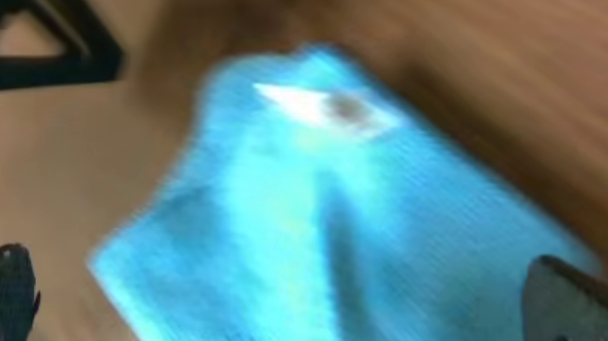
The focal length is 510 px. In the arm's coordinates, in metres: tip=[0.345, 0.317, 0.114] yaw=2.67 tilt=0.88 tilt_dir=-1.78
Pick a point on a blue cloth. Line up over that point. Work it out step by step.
Blue cloth: at (315, 267)
Where the gripper would land: (362, 310)
Error right in the image ≈ -0.017 m
Error up in the image ≈ 0.016 m
Image right, in the arm's axes = (cos(yaw), sin(yaw)) = (cos(2.67), sin(2.67)) = (-0.891, 0.454)
Image up, in the arm's axes = (-sin(yaw), cos(yaw)) = (-0.454, -0.891)
Move = error right × image right + error up × image up = -0.017 × (-0.891, 0.454) + 0.016 × (-0.454, -0.891) = (0.008, -0.022) m
New position = tip + move = (0.345, 0.317) + (0.008, -0.022) = (0.353, 0.295) m
Distance to move = √(0.008² + (-0.022)²) = 0.023 m
Lined up to begin with (within 0.02 m)? 0.023 ≥ 0.02, so no
